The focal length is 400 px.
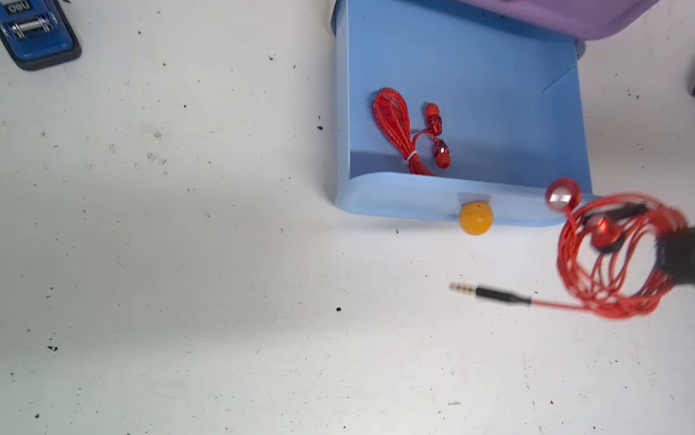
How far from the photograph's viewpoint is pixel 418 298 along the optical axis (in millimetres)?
294

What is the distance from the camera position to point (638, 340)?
1.111 ft

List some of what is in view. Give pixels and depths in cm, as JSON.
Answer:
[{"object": "desk", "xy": [179, 313], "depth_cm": 25.1}]

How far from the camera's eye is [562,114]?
34.2 cm

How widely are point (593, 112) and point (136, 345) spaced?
0.439 m

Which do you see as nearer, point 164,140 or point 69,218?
point 69,218

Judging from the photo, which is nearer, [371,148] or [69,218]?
[69,218]

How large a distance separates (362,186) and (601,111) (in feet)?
1.003

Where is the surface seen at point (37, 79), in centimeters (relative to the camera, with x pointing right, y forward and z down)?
(-19.0, 27.0, -7.7)

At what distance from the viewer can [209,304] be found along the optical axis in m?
0.256

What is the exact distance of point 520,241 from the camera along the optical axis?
0.332 metres

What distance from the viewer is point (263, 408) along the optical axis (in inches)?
9.69

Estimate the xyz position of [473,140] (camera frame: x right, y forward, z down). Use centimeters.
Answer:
(10.8, 34.3, -5.9)

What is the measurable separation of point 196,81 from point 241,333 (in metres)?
0.167

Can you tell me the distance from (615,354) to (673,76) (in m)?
0.321

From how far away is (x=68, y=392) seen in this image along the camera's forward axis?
8.86 inches

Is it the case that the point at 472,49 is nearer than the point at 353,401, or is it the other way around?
the point at 353,401

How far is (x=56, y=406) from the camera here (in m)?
0.222
